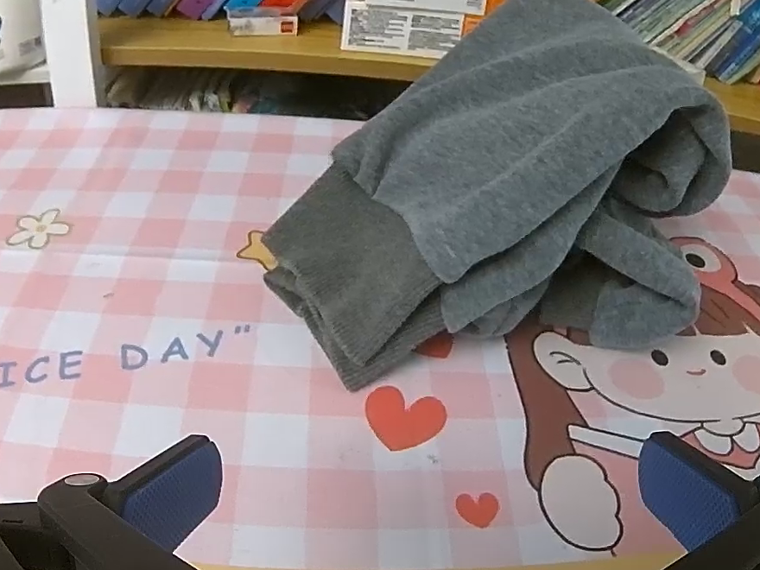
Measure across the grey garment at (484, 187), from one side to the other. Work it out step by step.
Physical size ≈ 16.2 cm
Edges: (403, 92), (622, 350)
Apparent size = √((622 - 403)² + (350 - 92)²) = 338 px
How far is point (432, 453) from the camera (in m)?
0.252
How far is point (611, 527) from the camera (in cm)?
23.5
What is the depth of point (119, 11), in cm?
47.0
